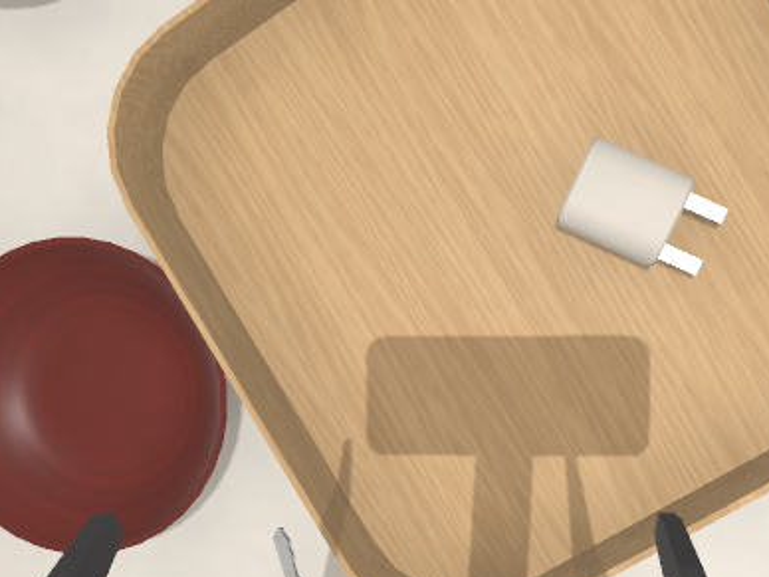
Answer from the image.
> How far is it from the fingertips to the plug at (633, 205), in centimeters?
about 22.6 centimeters
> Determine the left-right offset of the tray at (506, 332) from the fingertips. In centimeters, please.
2.5 centimeters to the right
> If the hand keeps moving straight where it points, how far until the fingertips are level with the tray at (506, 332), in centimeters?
about 21.1 centimeters
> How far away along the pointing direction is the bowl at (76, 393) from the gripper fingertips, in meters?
about 0.216 meters
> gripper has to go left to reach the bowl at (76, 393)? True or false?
true
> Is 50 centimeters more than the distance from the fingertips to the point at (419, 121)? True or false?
true
